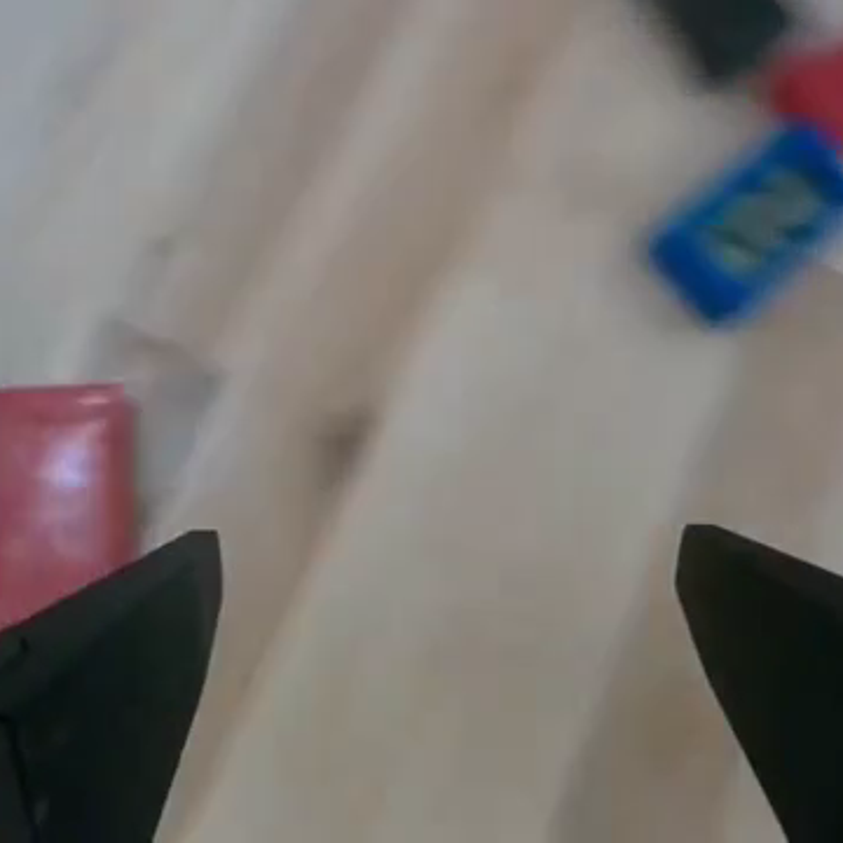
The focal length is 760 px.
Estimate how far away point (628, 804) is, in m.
0.21
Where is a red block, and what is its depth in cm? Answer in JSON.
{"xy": [55, 429], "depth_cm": 19.4}
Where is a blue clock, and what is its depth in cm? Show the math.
Location: (743, 235)
Edge pixels: (721, 179), (798, 270)
Size in pixels = √((798 - 721)² + (270 - 179)²) = 119 px
Real size ≈ 3.6 cm
Depth = focal length × real size / size in pixels = 760 × 3.6 / 119 = 23.0 cm
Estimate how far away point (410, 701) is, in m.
0.21
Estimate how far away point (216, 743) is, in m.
0.20
